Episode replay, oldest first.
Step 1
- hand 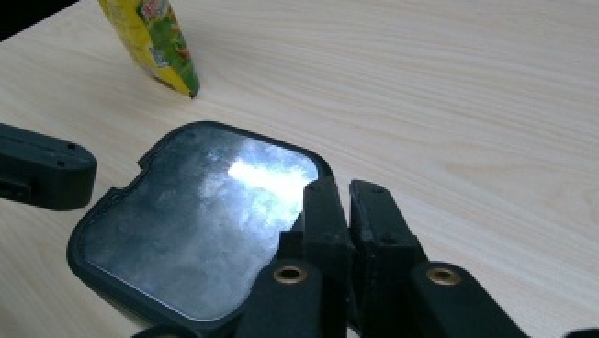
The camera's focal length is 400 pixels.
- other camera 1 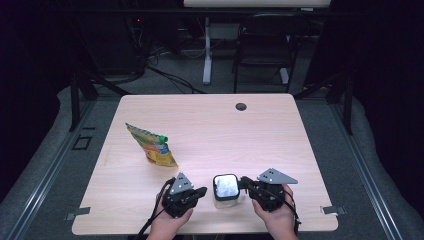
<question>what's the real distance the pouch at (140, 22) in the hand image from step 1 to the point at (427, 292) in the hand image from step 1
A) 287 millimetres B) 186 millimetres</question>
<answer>A) 287 millimetres</answer>
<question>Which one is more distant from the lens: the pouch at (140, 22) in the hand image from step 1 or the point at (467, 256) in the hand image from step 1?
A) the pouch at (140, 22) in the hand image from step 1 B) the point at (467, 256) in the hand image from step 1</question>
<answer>A) the pouch at (140, 22) in the hand image from step 1</answer>
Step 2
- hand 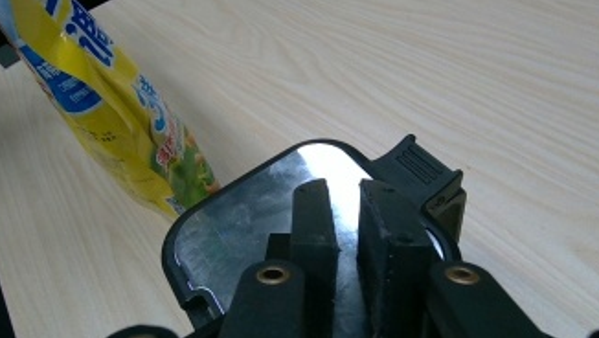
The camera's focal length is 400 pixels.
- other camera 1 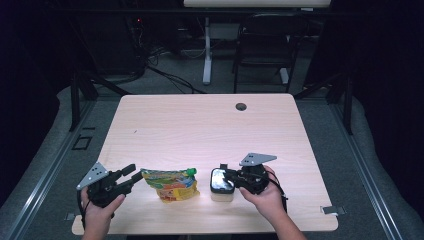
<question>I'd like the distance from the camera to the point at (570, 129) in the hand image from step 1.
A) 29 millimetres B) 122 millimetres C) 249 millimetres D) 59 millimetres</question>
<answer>C) 249 millimetres</answer>
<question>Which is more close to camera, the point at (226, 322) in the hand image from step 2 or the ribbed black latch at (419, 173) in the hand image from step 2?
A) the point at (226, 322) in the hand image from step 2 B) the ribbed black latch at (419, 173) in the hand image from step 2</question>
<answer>A) the point at (226, 322) in the hand image from step 2</answer>
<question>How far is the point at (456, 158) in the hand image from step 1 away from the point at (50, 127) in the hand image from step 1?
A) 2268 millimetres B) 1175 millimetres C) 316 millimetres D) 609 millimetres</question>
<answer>C) 316 millimetres</answer>
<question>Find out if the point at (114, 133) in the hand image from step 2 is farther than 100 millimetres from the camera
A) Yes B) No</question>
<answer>A) Yes</answer>
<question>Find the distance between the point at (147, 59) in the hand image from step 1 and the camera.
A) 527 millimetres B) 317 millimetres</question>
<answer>B) 317 millimetres</answer>
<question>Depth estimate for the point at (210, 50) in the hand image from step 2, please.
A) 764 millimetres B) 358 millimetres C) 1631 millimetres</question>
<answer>B) 358 millimetres</answer>
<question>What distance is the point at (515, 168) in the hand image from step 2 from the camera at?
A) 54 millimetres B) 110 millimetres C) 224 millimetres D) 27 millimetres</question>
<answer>C) 224 millimetres</answer>
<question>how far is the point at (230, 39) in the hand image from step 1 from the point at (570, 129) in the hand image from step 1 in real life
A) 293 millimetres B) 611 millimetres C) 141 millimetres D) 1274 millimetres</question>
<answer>A) 293 millimetres</answer>
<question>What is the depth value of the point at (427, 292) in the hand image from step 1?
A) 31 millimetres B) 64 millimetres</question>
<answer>B) 64 millimetres</answer>
